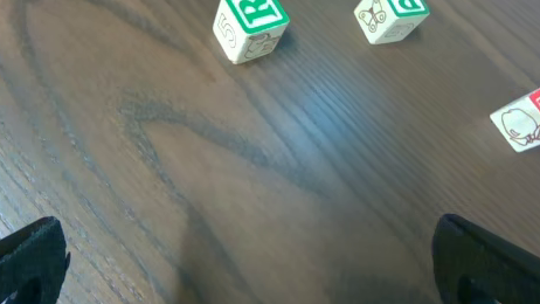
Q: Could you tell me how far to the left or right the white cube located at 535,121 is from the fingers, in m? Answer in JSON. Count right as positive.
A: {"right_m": 0.180}
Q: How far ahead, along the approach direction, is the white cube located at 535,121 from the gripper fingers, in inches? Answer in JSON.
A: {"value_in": 5.4}
